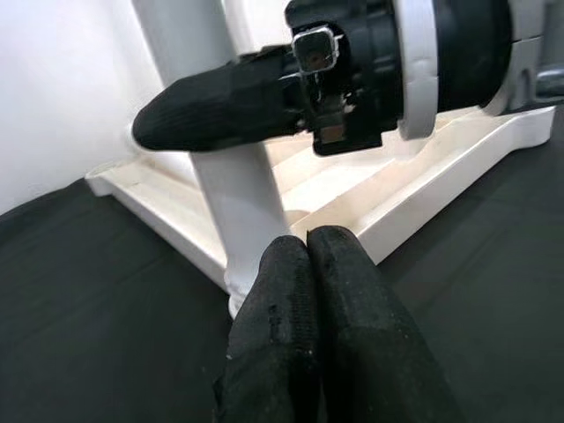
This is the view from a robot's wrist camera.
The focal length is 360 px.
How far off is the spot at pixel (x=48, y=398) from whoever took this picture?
230 millimetres.
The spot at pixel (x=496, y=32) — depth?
Approximately 105 millimetres.
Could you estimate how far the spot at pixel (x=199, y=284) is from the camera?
About 285 millimetres from the camera.
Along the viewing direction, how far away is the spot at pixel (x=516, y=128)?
Estimated at 327 millimetres.
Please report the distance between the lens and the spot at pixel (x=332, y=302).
67 millimetres, roughly.
